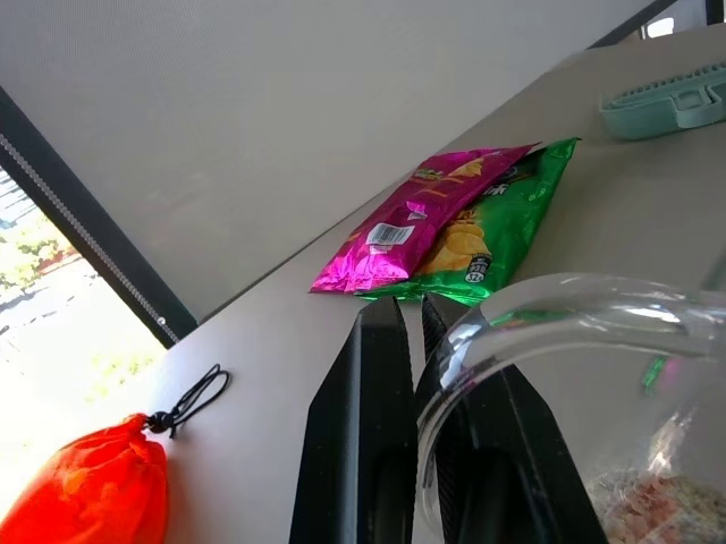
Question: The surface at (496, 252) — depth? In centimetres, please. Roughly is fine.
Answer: ~30 cm

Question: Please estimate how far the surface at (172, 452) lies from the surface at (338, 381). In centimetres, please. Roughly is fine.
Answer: ~32 cm

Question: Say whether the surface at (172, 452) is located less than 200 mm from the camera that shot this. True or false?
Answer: False

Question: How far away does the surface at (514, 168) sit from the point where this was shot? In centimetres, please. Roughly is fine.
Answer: ~40 cm

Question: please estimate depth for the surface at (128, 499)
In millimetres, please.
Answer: ~249 mm

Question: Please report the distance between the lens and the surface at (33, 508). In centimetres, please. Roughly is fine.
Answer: ~24 cm

